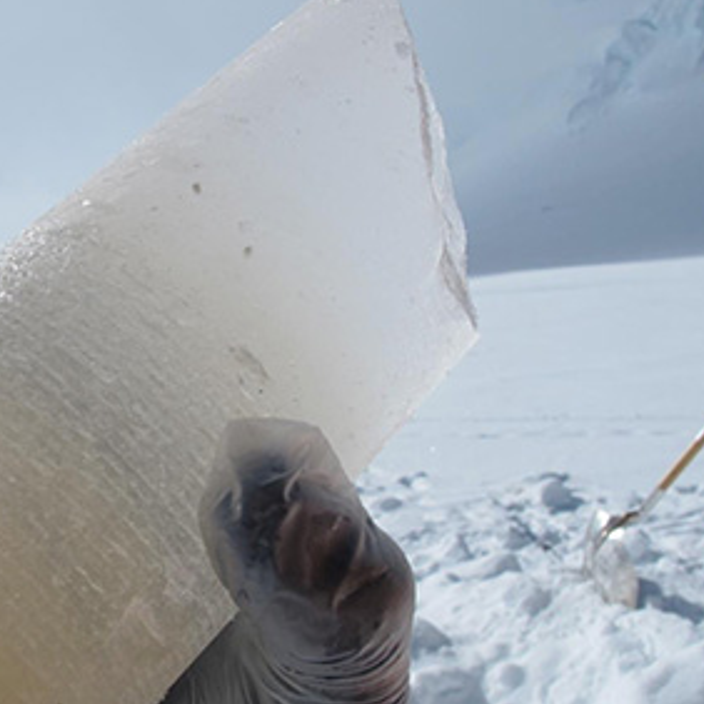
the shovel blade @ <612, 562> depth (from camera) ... 353.0 cm
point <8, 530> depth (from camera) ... 137.7 cm
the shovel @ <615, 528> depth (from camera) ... 369.5 cm
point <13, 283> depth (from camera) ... 145.0 cm
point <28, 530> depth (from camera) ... 138.0 cm
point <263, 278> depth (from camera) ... 147.3 cm
